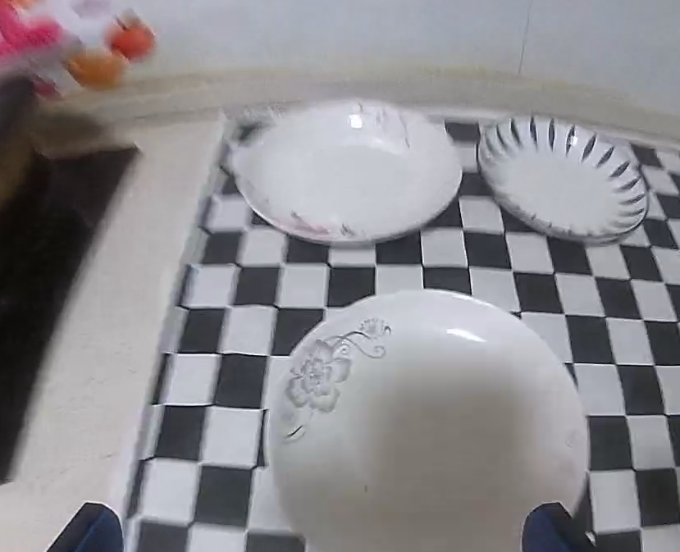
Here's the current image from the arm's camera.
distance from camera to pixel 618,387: 12.6 inches.
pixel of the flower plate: 427,435
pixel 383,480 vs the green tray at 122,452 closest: Not in the image.
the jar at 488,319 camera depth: Jar not visible.
